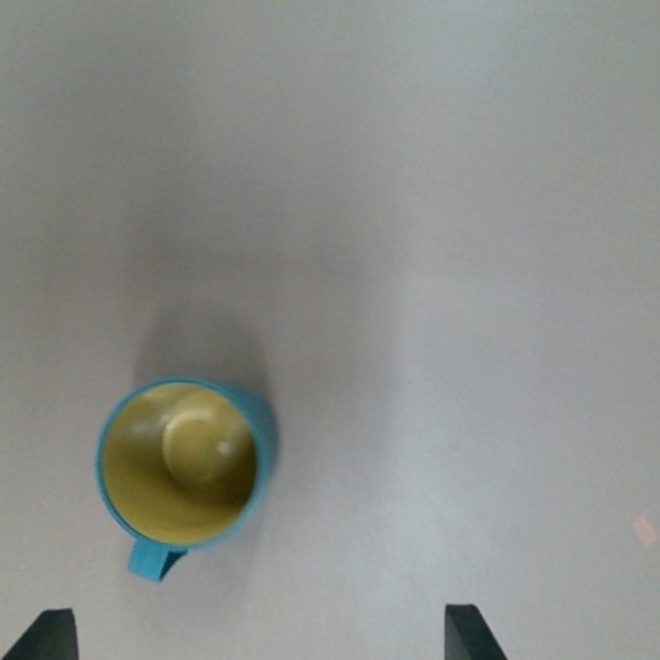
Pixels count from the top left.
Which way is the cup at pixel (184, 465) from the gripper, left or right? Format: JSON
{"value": "left"}
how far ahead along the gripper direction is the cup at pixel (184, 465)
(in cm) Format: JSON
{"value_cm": 22.2}
